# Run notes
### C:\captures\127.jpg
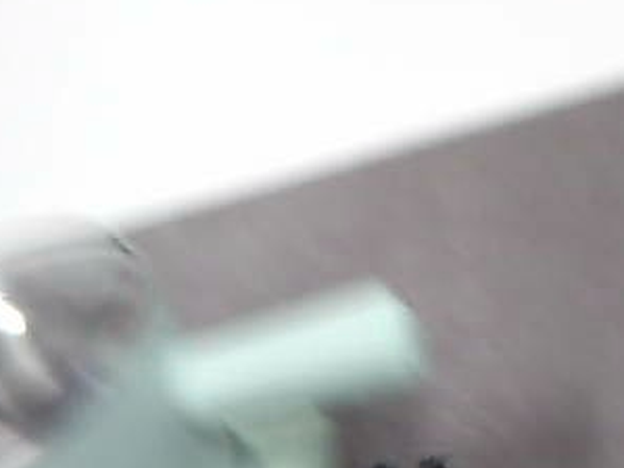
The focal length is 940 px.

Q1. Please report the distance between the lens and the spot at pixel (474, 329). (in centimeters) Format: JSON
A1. {"value_cm": 48.4}

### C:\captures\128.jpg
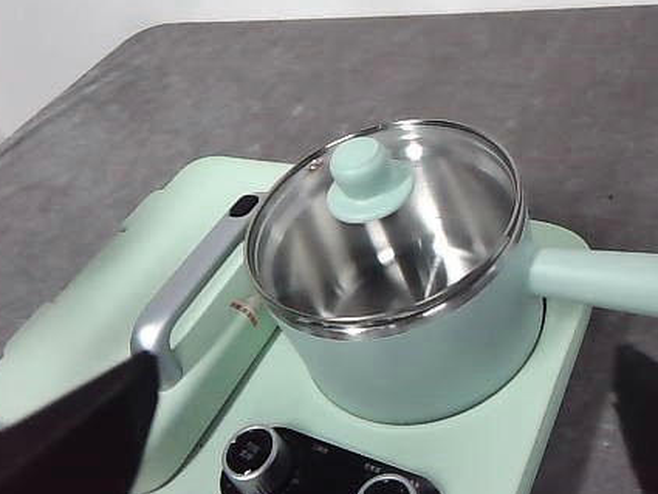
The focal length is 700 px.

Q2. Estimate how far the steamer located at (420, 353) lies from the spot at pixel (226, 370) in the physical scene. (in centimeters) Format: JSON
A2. {"value_cm": 14.5}

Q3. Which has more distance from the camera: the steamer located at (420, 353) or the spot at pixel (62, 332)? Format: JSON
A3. {"value": "spot at pixel (62, 332)"}

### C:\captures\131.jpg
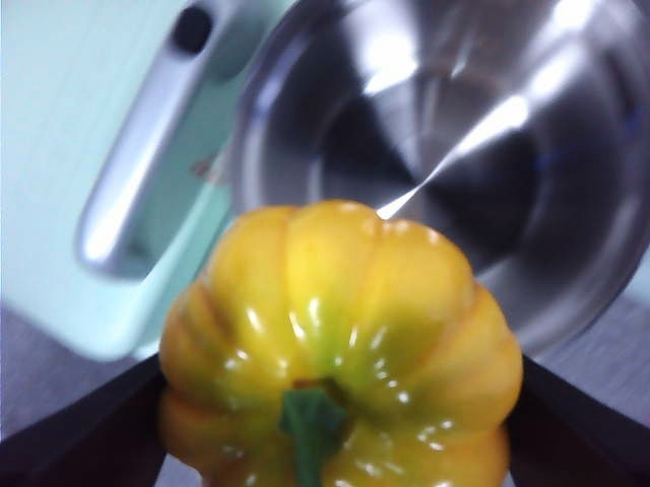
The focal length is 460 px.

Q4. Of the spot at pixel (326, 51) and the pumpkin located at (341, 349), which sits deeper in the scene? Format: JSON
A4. {"value": "spot at pixel (326, 51)"}

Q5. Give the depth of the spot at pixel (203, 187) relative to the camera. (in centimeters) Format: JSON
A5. {"value_cm": 23.6}

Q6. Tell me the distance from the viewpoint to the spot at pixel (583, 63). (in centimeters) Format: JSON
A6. {"value_cm": 16.7}

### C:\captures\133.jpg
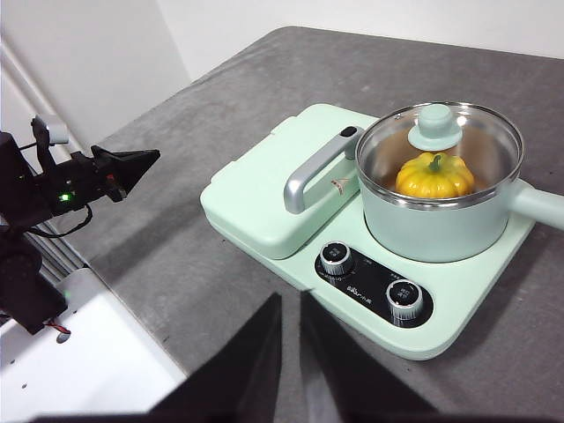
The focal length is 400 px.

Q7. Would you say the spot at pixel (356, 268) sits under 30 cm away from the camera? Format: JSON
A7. {"value": false}

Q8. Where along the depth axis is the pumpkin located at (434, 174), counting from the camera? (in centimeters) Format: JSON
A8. {"value_cm": 42.9}

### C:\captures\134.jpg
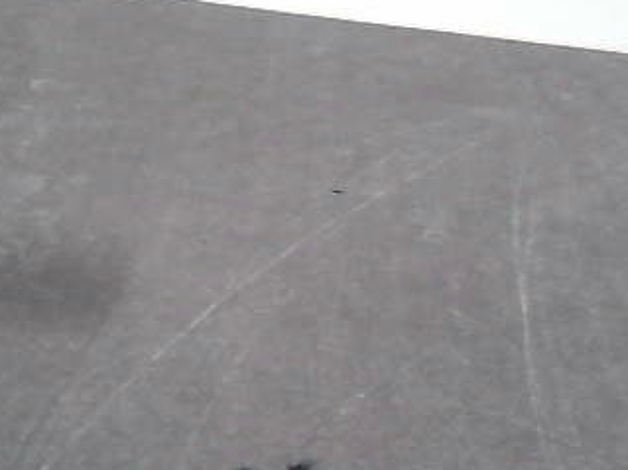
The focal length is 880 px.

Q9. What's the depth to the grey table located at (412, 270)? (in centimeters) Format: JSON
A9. {"value_cm": 40.5}

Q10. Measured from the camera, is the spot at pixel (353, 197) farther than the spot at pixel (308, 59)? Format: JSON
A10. {"value": false}

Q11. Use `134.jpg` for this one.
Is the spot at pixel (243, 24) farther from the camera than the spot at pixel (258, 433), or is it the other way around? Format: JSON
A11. {"value": "spot at pixel (243, 24)"}

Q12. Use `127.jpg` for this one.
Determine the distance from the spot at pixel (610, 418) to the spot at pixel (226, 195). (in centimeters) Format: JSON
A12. {"value_cm": 47.2}

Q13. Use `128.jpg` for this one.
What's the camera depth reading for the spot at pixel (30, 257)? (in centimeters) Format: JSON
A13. {"value_cm": 73.7}

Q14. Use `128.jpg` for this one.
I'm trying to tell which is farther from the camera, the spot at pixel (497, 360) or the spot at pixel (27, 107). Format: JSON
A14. {"value": "spot at pixel (27, 107)"}

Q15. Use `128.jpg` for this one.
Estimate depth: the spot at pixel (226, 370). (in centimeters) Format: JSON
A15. {"value_cm": 44.1}

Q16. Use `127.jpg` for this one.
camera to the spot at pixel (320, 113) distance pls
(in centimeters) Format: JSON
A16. {"value_cm": 77.9}

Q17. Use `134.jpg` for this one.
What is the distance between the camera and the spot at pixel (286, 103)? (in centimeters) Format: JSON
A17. {"value_cm": 54.9}

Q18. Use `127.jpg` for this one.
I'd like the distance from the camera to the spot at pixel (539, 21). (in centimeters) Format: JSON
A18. {"value_cm": 71.1}

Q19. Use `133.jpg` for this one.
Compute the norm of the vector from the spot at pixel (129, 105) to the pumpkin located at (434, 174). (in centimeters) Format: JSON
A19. {"value_cm": 140.9}

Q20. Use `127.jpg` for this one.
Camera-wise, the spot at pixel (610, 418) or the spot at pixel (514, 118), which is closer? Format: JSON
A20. {"value": "spot at pixel (610, 418)"}

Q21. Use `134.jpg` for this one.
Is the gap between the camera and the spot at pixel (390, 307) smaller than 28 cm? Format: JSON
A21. {"value": false}

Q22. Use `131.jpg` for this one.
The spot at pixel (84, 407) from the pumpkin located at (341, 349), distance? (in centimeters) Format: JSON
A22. {"value_cm": 5.0}

